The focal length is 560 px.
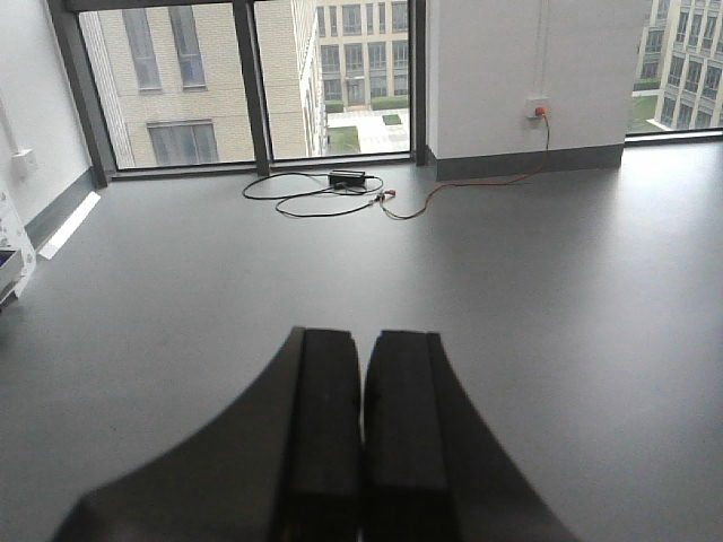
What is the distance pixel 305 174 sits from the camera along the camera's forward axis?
283.8 centimetres

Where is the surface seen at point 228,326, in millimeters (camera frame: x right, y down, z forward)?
(-350, 247, 1682)

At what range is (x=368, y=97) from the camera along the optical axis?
2.799 meters

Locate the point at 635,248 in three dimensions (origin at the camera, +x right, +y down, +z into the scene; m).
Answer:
(1.011, 0.012, 1.937)

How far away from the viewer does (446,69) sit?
96.53 inches

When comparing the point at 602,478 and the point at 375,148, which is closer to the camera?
the point at 602,478

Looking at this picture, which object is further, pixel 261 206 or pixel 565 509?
pixel 261 206

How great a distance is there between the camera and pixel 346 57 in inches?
107.03

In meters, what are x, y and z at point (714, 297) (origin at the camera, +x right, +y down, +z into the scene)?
(1.094, 0.154, 1.647)

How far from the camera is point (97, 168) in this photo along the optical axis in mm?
2797

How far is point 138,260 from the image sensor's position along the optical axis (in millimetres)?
2108

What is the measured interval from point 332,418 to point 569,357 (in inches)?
59.06

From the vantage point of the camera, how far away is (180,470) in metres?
0.085

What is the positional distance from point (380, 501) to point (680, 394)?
1489 mm

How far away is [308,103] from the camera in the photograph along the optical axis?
2.810 meters

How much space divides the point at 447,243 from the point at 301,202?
0.756 metres

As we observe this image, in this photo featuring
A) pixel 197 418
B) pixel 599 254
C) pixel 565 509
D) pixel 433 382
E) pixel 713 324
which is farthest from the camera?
pixel 599 254

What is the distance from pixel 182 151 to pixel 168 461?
9.814 ft

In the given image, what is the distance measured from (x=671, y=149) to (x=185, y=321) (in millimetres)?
2473

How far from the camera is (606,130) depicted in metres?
2.582

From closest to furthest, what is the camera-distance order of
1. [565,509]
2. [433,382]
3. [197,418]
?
[433,382]
[565,509]
[197,418]

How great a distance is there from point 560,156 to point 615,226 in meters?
0.631
